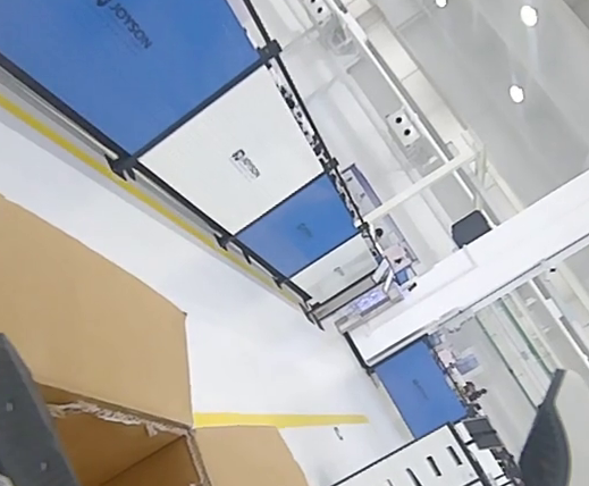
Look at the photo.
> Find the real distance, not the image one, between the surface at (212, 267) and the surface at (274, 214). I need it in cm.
79.0
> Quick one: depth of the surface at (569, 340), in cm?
690.1
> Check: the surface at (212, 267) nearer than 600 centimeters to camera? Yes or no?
Yes
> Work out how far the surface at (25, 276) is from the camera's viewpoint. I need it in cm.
36.7
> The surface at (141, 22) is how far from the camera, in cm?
260.6
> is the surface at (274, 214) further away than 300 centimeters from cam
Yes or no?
Yes
